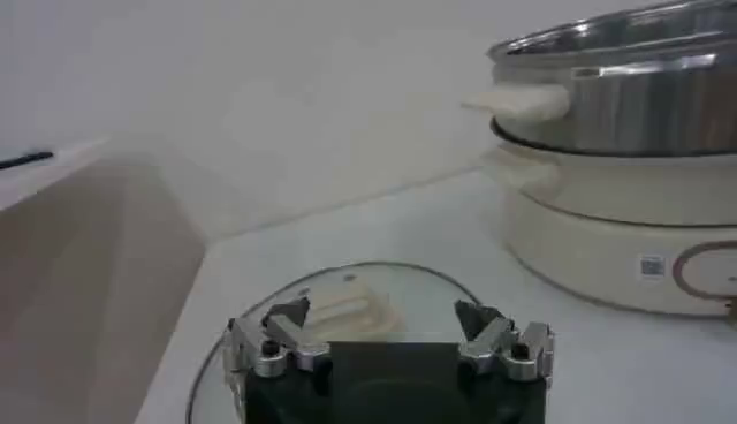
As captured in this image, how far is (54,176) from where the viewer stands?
1.362 ft

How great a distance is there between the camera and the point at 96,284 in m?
0.66

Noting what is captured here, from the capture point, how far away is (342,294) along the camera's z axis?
35.5 cm

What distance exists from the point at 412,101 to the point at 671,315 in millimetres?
431

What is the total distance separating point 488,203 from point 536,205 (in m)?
0.20

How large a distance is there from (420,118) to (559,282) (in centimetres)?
34.8

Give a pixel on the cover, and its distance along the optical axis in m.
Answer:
(347, 309), 0.351 m

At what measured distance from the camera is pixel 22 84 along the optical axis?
51.8 cm

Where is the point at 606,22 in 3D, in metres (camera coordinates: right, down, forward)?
(0.276, -0.218, 0.433)

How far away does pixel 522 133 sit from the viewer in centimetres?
33.9

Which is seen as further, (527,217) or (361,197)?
(361,197)

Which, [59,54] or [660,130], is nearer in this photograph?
[660,130]

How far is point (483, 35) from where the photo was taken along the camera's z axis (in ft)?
1.91

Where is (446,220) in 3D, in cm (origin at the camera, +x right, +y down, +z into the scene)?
(11.4, 1.2, 54.3)

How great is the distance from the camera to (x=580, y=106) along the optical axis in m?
0.28

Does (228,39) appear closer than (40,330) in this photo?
Yes

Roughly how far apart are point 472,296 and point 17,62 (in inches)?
25.72

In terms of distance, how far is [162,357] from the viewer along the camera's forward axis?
1.365 feet
